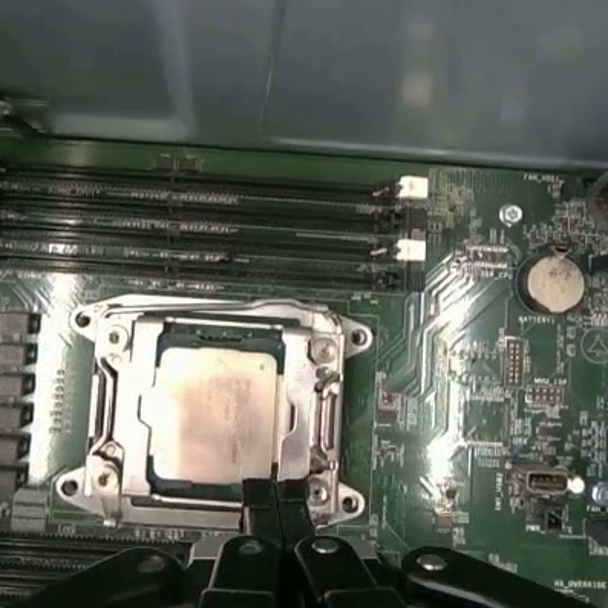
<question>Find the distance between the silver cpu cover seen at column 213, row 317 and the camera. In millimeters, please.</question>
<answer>205 mm</answer>
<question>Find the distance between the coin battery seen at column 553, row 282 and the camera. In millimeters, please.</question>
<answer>206 mm</answer>
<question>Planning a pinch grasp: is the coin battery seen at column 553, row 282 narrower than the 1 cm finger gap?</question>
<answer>no</answer>
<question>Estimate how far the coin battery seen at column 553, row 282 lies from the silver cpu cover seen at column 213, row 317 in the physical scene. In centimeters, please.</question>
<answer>11.6 cm</answer>
